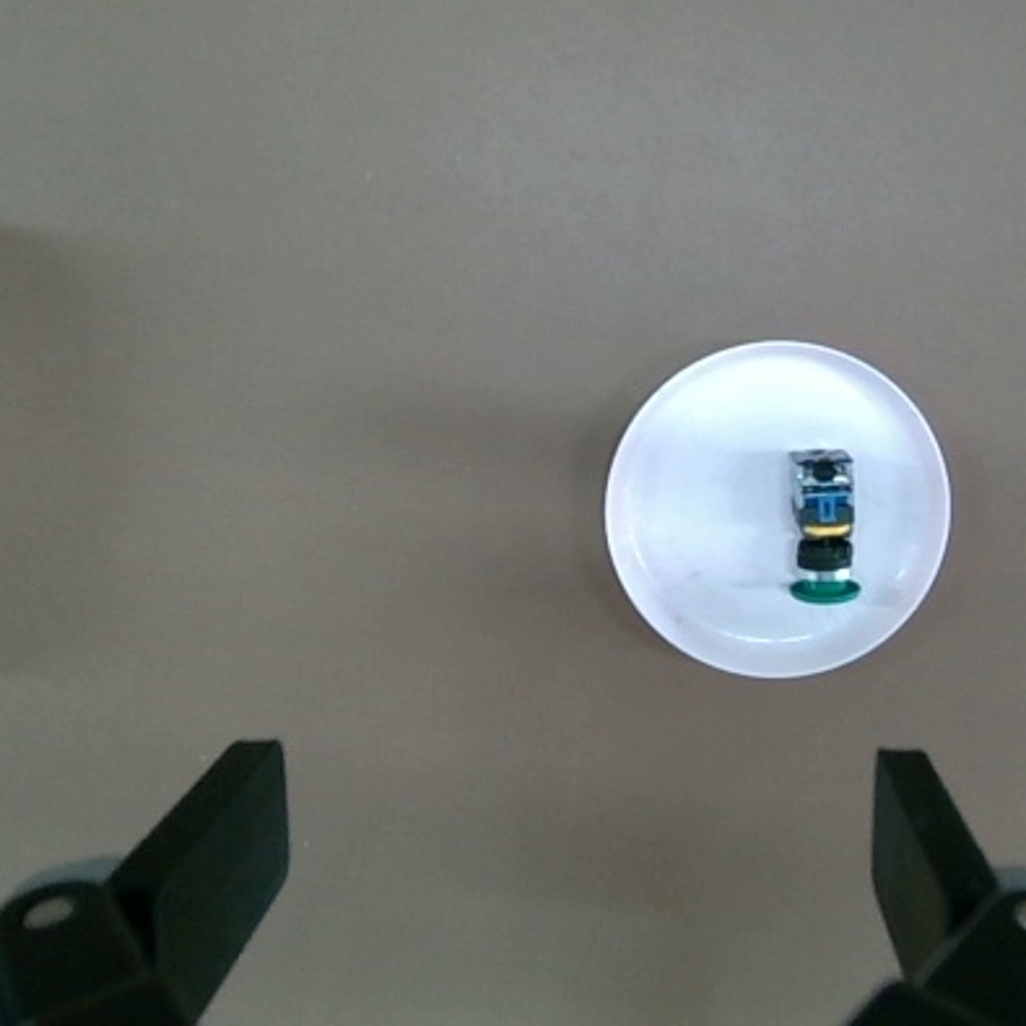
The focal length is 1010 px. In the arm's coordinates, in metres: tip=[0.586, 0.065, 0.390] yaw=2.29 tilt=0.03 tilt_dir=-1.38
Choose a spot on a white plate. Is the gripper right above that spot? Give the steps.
White plate: at (697, 518)
Spot straight below the gripper: (648, 445)
Error right in the picture: about 0.025 m
Error up in the picture: about -0.041 m
Picture right, in the arm's axes = (cos(yaw), sin(yaw)) = (cos(2.29), sin(2.29)) = (-0.659, 0.752)
Picture up, in the arm's axes = (-sin(yaw), cos(yaw)) = (-0.752, -0.659)
Move = error right * picture right + error up * picture up = 0.025 * (-0.659, 0.752) + (-0.041) * (-0.752, -0.659) = (0.014, 0.046) m
Goal = tip + move = (0.586, 0.065) + (0.014, 0.046) = (0.600, 0.111) m
Distance to move = sqrt(0.014^2 + 0.046^2) = 0.048 m
Lined up (within 0.02 m)? 0.048 >= 0.02, so no
